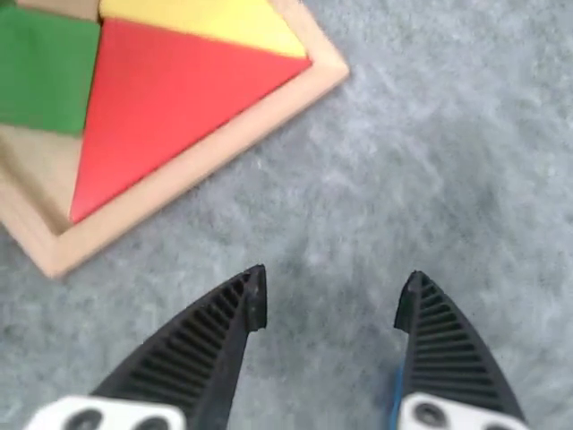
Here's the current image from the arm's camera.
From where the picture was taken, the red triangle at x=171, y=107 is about 0.13 meters away.
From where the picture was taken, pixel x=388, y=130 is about 0.15 meters away.
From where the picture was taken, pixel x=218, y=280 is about 0.14 meters away.
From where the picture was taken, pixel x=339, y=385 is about 0.15 meters away.
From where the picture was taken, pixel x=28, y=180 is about 0.13 meters away.
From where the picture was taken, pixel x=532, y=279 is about 0.16 meters away.
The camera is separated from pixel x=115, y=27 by 0.13 meters.
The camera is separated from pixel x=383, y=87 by 0.15 meters.
